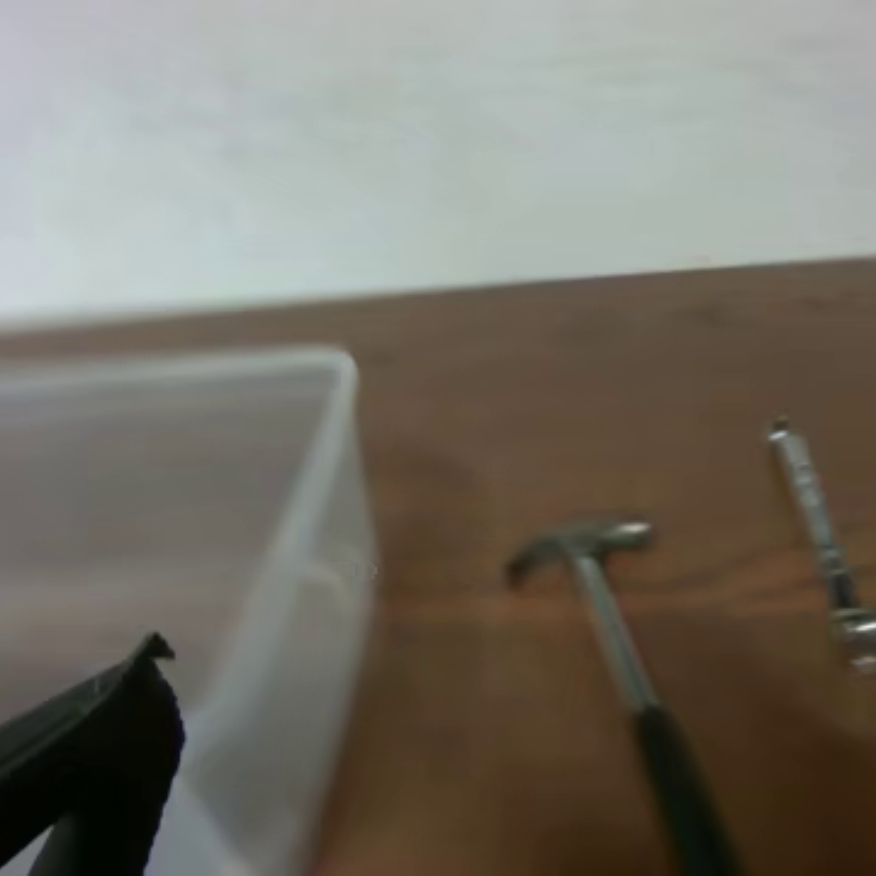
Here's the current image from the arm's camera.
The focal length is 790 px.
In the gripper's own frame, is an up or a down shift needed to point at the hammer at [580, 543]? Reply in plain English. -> Shift down.
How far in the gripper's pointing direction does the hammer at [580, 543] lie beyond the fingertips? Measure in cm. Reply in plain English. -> Roughly 23 cm.
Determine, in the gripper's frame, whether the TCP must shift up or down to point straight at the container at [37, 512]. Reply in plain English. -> You'd move down.
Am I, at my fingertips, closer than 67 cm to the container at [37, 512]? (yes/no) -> yes
